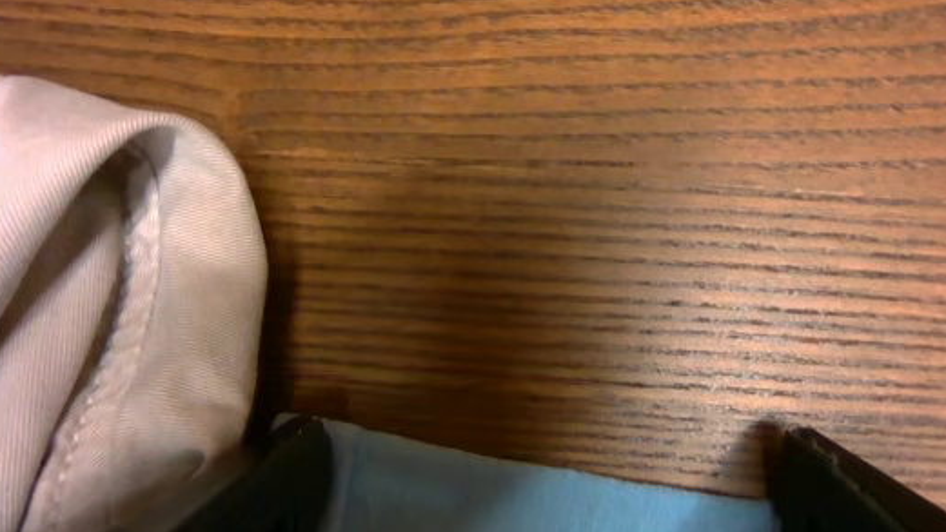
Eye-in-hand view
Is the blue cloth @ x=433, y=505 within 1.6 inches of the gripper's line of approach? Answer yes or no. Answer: Yes.
